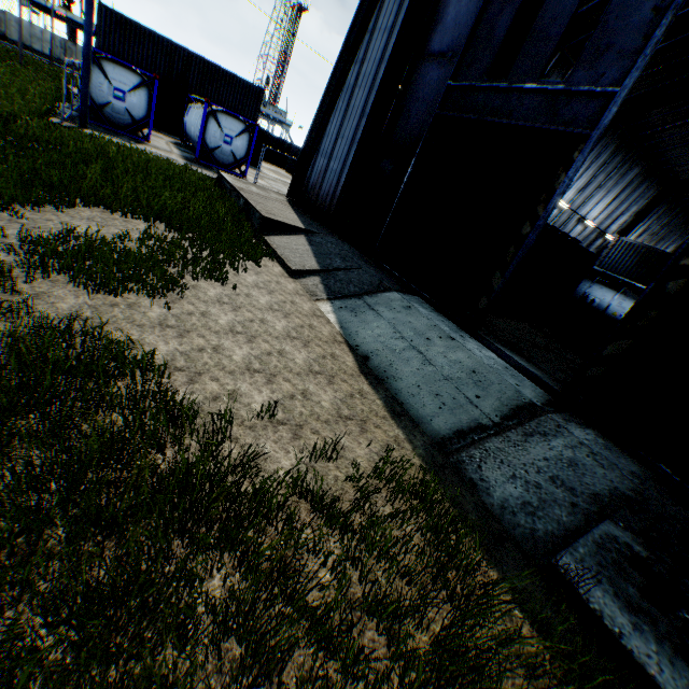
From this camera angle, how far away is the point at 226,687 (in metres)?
1.92

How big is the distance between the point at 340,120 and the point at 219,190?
5.66 meters

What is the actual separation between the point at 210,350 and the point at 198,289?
1986 millimetres

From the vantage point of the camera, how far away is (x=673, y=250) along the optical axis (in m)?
37.1

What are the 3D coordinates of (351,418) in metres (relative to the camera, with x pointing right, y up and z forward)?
(0.10, -1.01, 4.70)

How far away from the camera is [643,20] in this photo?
5.94 m

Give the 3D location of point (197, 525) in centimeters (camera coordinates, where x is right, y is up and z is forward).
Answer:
(-109, -135, 256)

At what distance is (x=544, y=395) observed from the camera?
643 cm

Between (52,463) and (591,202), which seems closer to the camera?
(52,463)

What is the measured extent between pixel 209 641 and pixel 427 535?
222cm

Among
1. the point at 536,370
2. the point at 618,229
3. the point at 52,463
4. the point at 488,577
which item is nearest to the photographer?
the point at 52,463

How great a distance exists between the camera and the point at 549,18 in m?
7.24

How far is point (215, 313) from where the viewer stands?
225 inches

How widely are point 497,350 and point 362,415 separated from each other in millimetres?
4318

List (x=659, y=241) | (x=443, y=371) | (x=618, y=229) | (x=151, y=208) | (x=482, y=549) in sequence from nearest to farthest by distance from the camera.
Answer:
(x=482, y=549), (x=443, y=371), (x=151, y=208), (x=618, y=229), (x=659, y=241)

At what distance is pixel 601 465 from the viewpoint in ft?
16.3

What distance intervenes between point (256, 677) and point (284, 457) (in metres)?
1.87

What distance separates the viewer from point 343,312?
7.70 meters

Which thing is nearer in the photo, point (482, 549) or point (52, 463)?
point (52, 463)

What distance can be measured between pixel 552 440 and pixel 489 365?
1837mm

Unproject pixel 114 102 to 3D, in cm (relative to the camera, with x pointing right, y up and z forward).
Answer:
(-1105, 1162, 1656)

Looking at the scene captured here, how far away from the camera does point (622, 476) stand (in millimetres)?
4836
